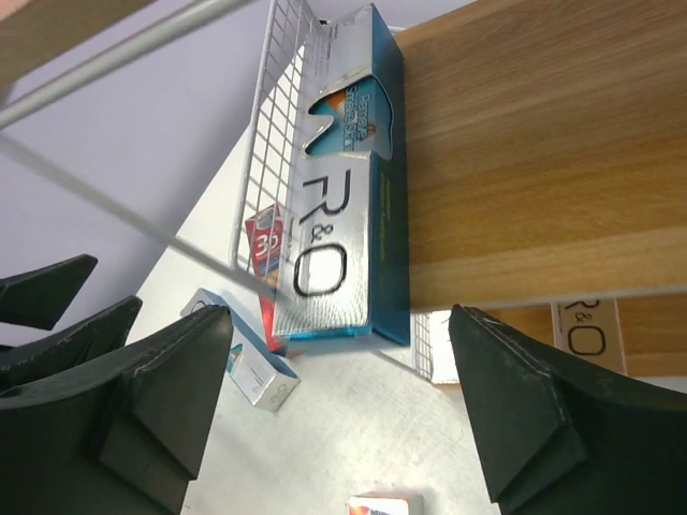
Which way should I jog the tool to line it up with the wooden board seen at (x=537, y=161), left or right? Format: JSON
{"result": "right"}
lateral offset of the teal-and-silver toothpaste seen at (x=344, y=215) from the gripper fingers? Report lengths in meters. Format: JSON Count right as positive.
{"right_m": 0.004}
